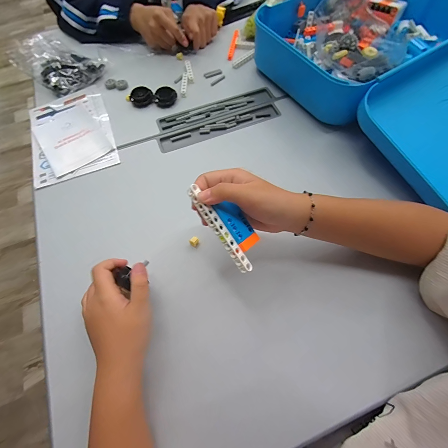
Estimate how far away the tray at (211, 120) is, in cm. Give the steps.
Edges: (157, 137), (280, 97)
True size ≈ 25.9 cm
Size in the image = √((280 − 157)² + (137 − 97)²) = 129 px
Focal length ≈ 240 px
Depth = focal length × true size ÷ size in the image = 240 × 25.9 ÷ 129 = 48.2 cm
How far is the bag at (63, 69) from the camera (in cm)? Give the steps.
Edges: (14, 48), (94, 83)
True size ≈ 18.8 cm
Size in the image = √((94 − 14)² + (83 − 48)²) = 87 px
Depth = focal length × true size ÷ size in the image = 240 × 18.8 ÷ 87 = 51.9 cm
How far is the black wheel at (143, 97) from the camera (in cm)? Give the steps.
Edges: (129, 97), (154, 97)
True size ≈ 5.1 cm
Size in the image = 154 − 129 = 25 px
Depth = focal length × true size ÷ size in the image = 240 × 5.1 ÷ 25 = 49.0 cm
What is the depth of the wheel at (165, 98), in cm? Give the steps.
Edges: (154, 96), (177, 96)
True size ≈ 4.7 cm
Size in the image = 177 − 154 = 23 px
Depth = focal length × true size ÷ size in the image = 240 × 4.7 ÷ 23 = 49.0 cm
